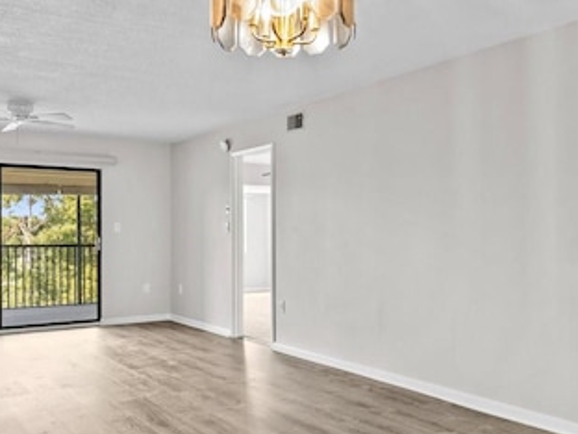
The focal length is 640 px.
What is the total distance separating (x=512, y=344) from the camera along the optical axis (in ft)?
13.0

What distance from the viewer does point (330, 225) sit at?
547cm

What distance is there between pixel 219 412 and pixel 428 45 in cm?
267

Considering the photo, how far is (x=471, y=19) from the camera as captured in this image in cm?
366

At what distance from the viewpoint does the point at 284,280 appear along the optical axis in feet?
19.8

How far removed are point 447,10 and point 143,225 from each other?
5.56 m

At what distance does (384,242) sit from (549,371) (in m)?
1.59

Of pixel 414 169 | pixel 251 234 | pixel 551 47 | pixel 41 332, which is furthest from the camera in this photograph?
pixel 251 234

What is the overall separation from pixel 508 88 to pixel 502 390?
1.89 metres

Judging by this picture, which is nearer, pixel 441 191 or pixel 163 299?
pixel 441 191

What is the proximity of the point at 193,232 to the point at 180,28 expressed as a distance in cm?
427

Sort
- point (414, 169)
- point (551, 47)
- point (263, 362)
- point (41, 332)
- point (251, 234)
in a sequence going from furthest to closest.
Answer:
1. point (251, 234)
2. point (41, 332)
3. point (263, 362)
4. point (414, 169)
5. point (551, 47)

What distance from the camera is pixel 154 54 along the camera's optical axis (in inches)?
170

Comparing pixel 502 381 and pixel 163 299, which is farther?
pixel 163 299

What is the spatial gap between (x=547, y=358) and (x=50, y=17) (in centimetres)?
344

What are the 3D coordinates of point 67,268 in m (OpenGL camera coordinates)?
(-3.16, -0.74, -8.98)

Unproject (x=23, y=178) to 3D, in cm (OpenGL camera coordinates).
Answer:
(-332, 46, -789)

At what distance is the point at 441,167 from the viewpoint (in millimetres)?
4473

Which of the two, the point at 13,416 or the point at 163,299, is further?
the point at 163,299

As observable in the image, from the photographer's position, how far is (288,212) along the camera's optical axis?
6.00m

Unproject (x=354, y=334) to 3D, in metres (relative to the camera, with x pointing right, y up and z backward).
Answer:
(0.53, -0.97, -5.18)

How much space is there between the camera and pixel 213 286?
7.36 metres

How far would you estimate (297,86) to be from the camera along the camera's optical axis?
516cm
